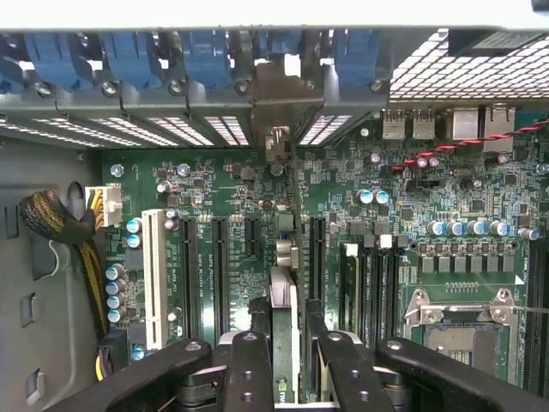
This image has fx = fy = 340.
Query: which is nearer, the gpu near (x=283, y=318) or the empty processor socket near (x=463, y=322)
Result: The gpu
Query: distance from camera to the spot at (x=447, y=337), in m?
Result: 0.220 m
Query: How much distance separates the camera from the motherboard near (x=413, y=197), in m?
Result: 0.215 m
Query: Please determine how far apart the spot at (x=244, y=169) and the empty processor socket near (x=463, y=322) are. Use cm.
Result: 17.5 cm
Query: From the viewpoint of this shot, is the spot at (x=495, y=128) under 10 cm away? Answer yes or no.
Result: No
